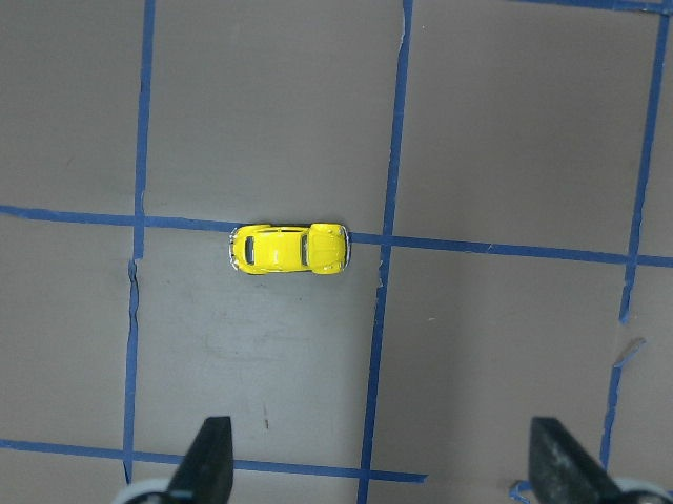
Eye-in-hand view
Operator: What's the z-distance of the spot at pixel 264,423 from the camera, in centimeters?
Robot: 49.3cm
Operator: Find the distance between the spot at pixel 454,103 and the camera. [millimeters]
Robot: 466mm
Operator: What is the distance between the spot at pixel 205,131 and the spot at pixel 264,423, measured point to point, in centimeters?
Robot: 29.5cm
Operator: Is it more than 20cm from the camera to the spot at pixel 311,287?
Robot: Yep
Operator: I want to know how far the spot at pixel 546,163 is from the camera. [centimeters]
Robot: 47.1cm
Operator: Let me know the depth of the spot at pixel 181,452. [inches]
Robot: 19.5in
